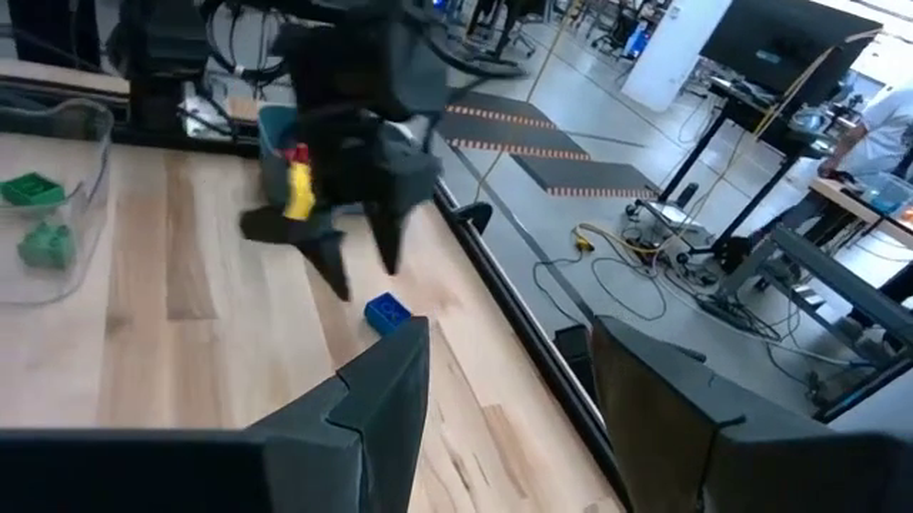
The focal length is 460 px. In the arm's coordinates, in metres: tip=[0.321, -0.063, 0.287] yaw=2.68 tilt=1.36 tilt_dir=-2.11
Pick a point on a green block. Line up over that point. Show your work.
Green block: at (46, 248)
Where the gripper would land: below the picture
Gap right in the picture ~ -0.282 m
Gap up in the picture ~ 0.225 m
Picture right, in the arm's axes = (cos(yaw), sin(yaw)) = (cos(2.68), sin(2.68)) = (-0.895, 0.445)
Picture up, in the arm's axes = (-sin(yaw), cos(yaw)) = (-0.445, -0.895)
Move = gap right * picture right + gap up * picture up = -0.282 * (-0.895, 0.445) + 0.225 * (-0.445, -0.895) = (0.152, -0.327) m
Target = tip + move = (0.321, -0.063) + (0.152, -0.327) = (0.473, -0.390) m
Length of the move = sqrt(0.152**2 + (-0.327)**2) = 0.361 m
Lined up before the move (within 0.02 m)? 0.361 >= 0.02, so no
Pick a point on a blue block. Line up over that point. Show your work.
Blue block: at (388, 314)
Where the gripper would land: below the picture
Gap right in the picture ~ -0.002 m
Gap up in the picture ~ 0.289 m
Picture right, in the arm's axes = (cos(yaw), sin(yaw)) = (cos(2.68), sin(2.68)) = (-0.895, 0.445)
Picture up, in the arm's axes = (-sin(yaw), cos(yaw)) = (-0.445, -0.895)
Move = gap right * picture right + gap up * picture up = -0.002 * (-0.895, 0.445) + 0.289 * (-0.445, -0.895) = (-0.127, -0.260) m
Target = tip + move = (0.321, -0.063) + (-0.127, -0.260) = (0.194, -0.323) m
Length of the move = sqrt((-0.127)**2 + (-0.260)**2) = 0.289 m
Lined up before the move (within 0.02 m)? 0.289 >= 0.02, so no
